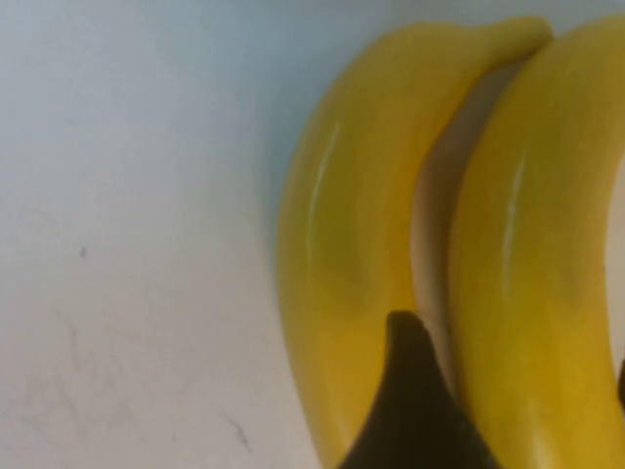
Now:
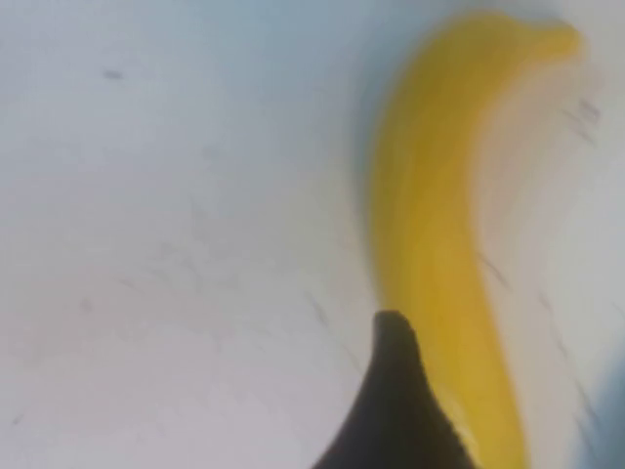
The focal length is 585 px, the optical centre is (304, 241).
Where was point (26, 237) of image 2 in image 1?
out of view
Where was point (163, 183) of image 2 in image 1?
[53, 322]
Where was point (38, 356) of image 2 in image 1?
out of view
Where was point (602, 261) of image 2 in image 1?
[614, 323]
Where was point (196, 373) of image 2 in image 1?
out of view
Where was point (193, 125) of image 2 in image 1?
[80, 243]
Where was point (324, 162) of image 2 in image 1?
[248, 260]
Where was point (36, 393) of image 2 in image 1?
out of view
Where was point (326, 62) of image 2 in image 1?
[232, 133]
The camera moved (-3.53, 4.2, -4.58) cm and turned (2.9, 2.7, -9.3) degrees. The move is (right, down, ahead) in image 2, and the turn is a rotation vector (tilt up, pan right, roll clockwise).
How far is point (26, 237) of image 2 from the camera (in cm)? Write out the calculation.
In image 1: out of view, so can't triangulate
Depth: about 21.3 cm
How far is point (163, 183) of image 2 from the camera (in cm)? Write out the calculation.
In image 1: (53, 322)
Lens distortion: small
Corrected for the turn = (53, 322) rotated by (-2.9, -2.7, 9.3) degrees = (5, 309)
Shift in x = 5 - 163 = -158 px
Pixels from centre = 5 - 304 = -299 px
Depth = (focal length * move right - pixels from centre * move ahead) / shift = (585 * (-3.53) - (-299) * (-4.58)) / (-158) = (-2065.05 - 1369.42) / (-158) = -3434.47 / (-158) = 21.7 cm
